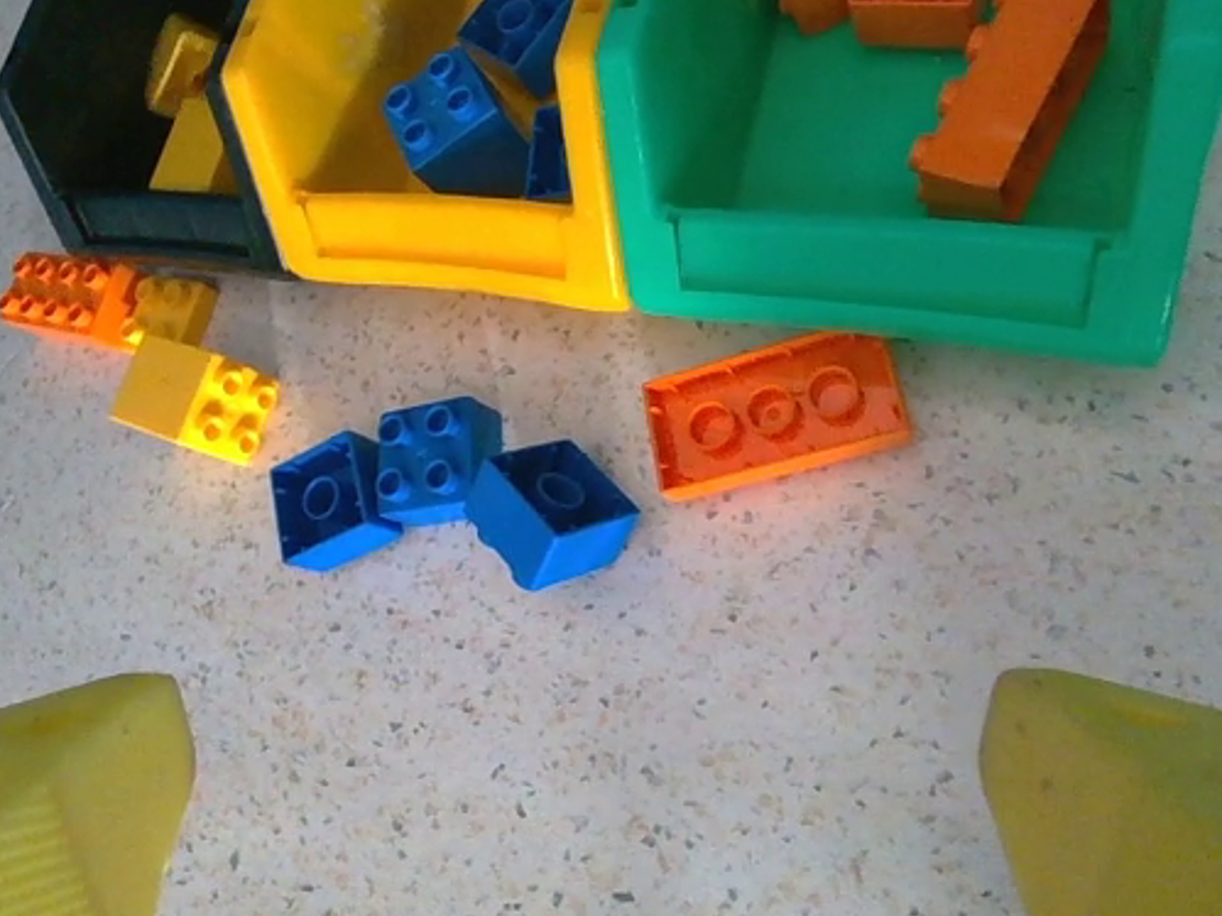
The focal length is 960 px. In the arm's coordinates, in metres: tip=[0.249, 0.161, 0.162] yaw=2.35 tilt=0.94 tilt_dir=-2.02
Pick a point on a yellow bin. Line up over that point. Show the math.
Yellow bin: at (444, 246)
Spot straight below the gripper: (863, 749)
Gap right in the picture ≈ -0.092 m
Gap up in the picture ≈ 0.134 m
Picture right, in the arm's axes = (cos(yaw), sin(yaw)) = (cos(2.35), sin(2.35)) = (-0.703, 0.711)
Picture up, in the arm's axes = (-sin(yaw), cos(yaw)) = (-0.711, -0.703)
Move = gap right × picture right + gap up × picture up = -0.092 × (-0.703, 0.711) + 0.134 × (-0.711, -0.703) = (-0.031, -0.160) m
Goal = tip + move = (0.249, 0.161) + (-0.031, -0.160) = (0.218, 0.001) m
Length of the move = √((-0.031)² + (-0.160)²) = 0.163 m
Lined up already (within 0.02 m)? 0.163 ≥ 0.02, so no
